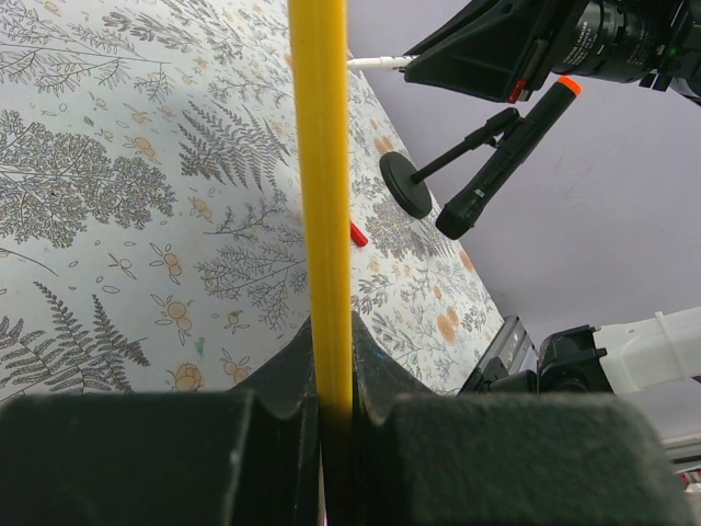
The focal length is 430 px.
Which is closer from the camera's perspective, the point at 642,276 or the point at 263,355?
the point at 263,355

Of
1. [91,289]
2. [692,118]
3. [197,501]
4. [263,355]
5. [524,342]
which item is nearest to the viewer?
[197,501]

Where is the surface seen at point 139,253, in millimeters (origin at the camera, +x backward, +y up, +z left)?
(-269, 8, 127)

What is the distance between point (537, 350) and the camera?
78.4 centimetres

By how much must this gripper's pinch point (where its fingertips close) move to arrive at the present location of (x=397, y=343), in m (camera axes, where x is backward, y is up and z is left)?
(-0.300, -0.062, -0.059)

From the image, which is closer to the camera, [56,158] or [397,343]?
[56,158]

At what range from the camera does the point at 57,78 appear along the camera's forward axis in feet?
0.93

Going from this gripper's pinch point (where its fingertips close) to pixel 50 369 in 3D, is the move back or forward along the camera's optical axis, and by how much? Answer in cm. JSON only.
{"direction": "forward", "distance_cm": 5.5}

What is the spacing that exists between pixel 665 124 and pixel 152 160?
0.70m

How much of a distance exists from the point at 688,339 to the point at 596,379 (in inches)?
3.53

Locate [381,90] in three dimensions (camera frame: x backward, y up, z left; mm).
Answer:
(-821, 339, -76)

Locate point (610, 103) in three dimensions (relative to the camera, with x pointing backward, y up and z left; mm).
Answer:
(-650, 250, -412)

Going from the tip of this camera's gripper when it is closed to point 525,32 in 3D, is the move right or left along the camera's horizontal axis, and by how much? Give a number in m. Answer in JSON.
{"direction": "right", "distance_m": 0.132}

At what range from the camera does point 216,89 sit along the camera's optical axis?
414 mm

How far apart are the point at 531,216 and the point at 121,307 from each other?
67.7 centimetres

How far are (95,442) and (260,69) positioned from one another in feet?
1.75

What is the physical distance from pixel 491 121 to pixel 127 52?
446mm

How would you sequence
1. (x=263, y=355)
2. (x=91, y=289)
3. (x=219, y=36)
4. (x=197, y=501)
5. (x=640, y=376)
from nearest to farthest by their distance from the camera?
(x=197, y=501)
(x=91, y=289)
(x=263, y=355)
(x=640, y=376)
(x=219, y=36)

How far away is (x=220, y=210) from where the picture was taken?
342 mm

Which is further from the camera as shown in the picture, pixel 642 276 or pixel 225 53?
pixel 642 276

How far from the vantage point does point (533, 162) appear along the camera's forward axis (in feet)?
2.36

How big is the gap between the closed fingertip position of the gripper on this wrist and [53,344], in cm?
15.5

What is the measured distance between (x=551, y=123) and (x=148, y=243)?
19.50 inches

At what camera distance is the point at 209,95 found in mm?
401

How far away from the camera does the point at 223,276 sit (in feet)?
1.03

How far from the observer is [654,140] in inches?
24.84

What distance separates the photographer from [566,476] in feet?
0.10
